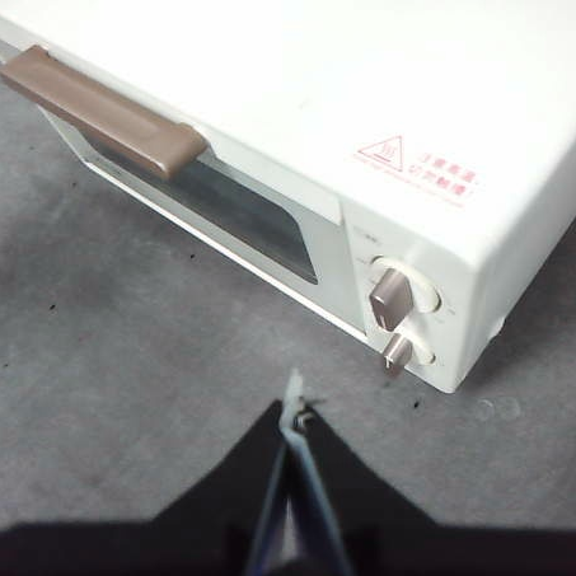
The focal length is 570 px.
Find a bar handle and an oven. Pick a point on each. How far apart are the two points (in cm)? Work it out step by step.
Bar handle: at (98, 112), depth ≈ 28.6 cm
Oven: at (384, 115), depth ≈ 24.4 cm
Difference across the image ≈ 13.6 cm
Depth difference = 28.6 - 24.4 = 4.2 cm
Straight-line distance = √(difference across the image² + depth difference²) = √(13.6² + 4.2²) = 14.2 cm
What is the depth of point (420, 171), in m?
0.23
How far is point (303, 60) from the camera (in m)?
0.27
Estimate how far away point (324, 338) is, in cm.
42.3
